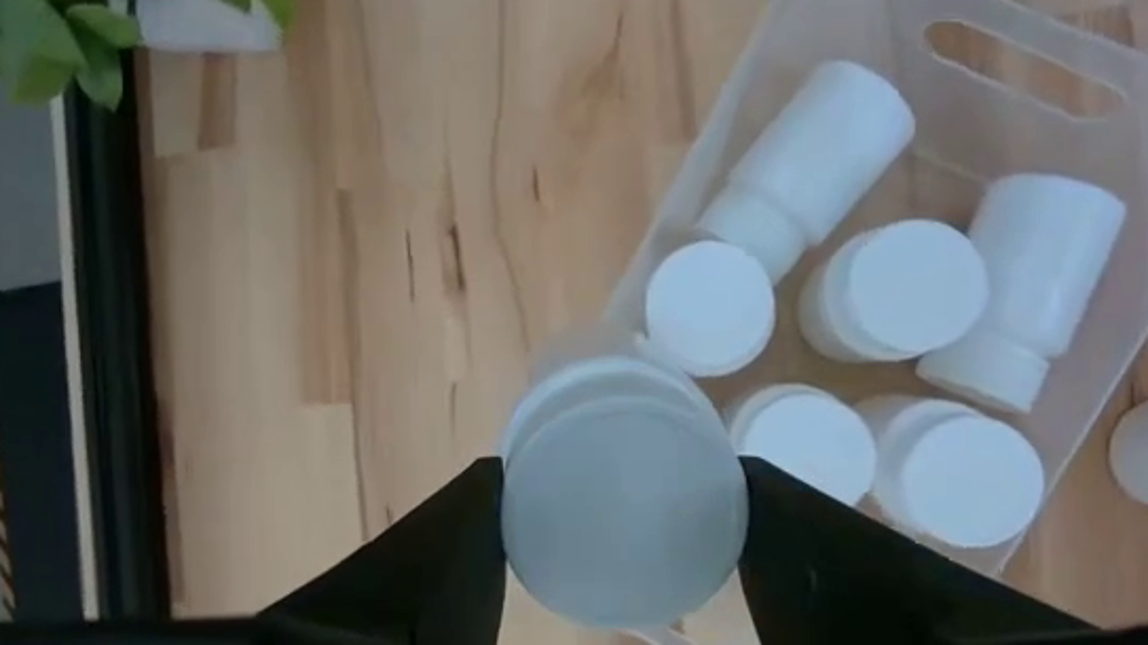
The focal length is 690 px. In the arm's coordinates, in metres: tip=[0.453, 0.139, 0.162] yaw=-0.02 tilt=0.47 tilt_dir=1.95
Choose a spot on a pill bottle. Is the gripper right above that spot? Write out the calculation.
Pill bottle: pixel (622, 500)
Spot straight below the gripper: (628, 492)
Gap right in the picture ≈ 0.000 m
Gap up in the picture ≈ 0.000 m
Picture right, in the arm's axes = (cos(yaw), sin(yaw)) = (cos(-0.02), sin(-0.02)) = (1.000, -0.020)
Picture up, in the arm's axes = (-sin(yaw), cos(yaw)) = (0.020, 1.000)
Move = gap right * picture right + gap up * picture up = 0.000 * (1.000, -0.020) + 0.000 * (0.020, 1.000) = (0.000, 0.000) m
Target = tip + move = (0.453, 0.139) + (0.000, 0.000) = (0.453, 0.139) m
Distance to move = sqrt(0.000^2 + 0.000^2) = 0.000 m
Lined up (within 0.02 m)? 0.000 < 0.02, so yes
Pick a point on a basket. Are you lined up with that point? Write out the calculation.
Basket: pixel (1068, 83)
Spot straight below the gripper: (628, 492)
Gap right in the picture ≈ 0.143 m
Gap up in the picture ≈ 0.134 m
Picture right, in the arm's axes = (cos(yaw), sin(yaw)) = (cos(-0.02), sin(-0.02)) = (1.000, -0.020)
Picture up, in the arm's axes = (-sin(yaw), cos(yaw)) = (0.020, 1.000)
Move = gap right * picture right + gap up * picture up = 0.143 * (1.000, -0.020) + 0.134 * (0.020, 1.000) = (0.146, 0.131) m
Target = tip + move = (0.453, 0.139) + (0.146, 0.131) = (0.599, 0.270) m
Distance to move = sqrt(0.146^2 + 0.131^2) = 0.196 m
Lined up (within 0.02 m)? 0.196 >= 0.02, so no
